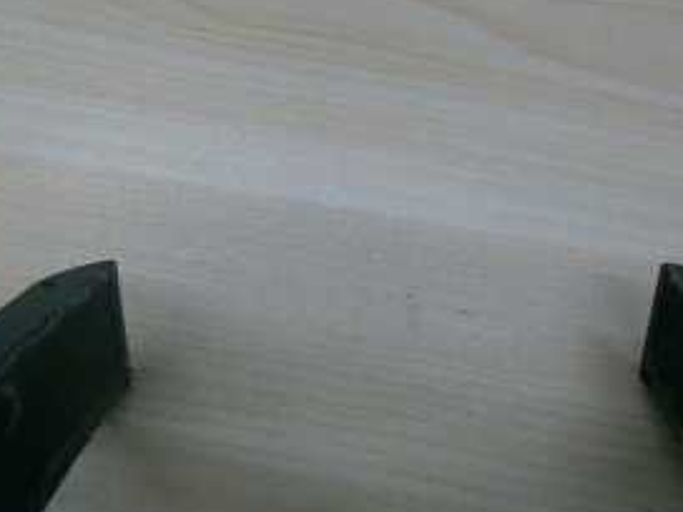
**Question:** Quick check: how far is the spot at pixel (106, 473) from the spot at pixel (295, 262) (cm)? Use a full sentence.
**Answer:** The real-world distance between the spot at pixel (106, 473) and the spot at pixel (295, 262) is approximately 4.8 centimeters.

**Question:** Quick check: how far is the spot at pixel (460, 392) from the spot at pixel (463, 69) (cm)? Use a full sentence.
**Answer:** The real-world distance between the spot at pixel (460, 392) and the spot at pixel (463, 69) is approximately 7.4 centimeters.

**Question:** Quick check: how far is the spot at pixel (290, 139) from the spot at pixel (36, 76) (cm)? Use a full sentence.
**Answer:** The real-world distance between the spot at pixel (290, 139) and the spot at pixel (36, 76) is approximately 6.4 centimeters.

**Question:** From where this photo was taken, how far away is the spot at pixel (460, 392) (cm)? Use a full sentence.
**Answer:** The spot at pixel (460, 392) has a depth from the camera of 9.8 centimeters.

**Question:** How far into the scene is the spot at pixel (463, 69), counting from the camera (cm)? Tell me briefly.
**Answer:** The spot at pixel (463, 69) sits 12.7 centimeters from the camera.

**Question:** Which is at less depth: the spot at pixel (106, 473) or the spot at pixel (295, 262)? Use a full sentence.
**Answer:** When the spot at pixel (106, 473) and the spot at pixel (295, 262) are compared by distance to the camera, the closer is the spot at pixel (106, 473).

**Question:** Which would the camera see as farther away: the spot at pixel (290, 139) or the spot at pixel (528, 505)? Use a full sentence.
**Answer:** Between the spot at pixel (290, 139) and the spot at pixel (528, 505), the greater distance from the camera belongs to the spot at pixel (290, 139).

